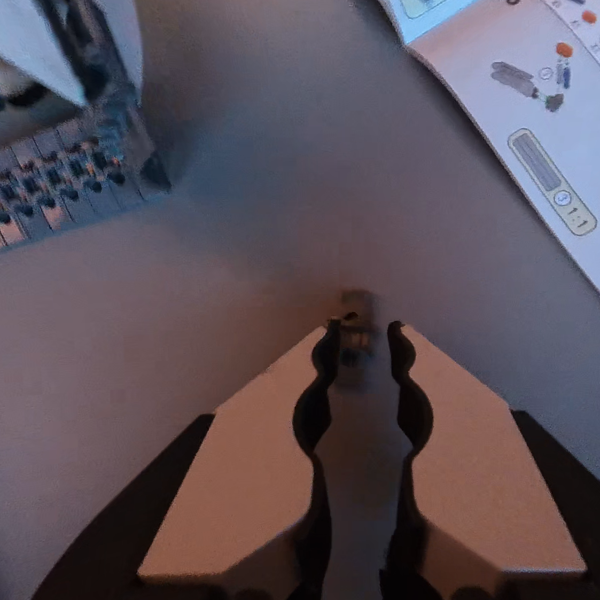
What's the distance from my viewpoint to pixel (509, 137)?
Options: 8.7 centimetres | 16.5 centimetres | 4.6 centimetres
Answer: 16.5 centimetres
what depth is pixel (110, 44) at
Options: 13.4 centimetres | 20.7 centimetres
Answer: 13.4 centimetres
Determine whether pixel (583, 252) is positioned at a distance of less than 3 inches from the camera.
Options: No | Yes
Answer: No
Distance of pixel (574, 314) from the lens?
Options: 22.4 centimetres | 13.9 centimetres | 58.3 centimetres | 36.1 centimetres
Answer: 13.9 centimetres
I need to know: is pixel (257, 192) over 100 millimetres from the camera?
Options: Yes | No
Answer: Yes
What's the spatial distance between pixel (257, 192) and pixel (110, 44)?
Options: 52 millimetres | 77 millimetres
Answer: 77 millimetres
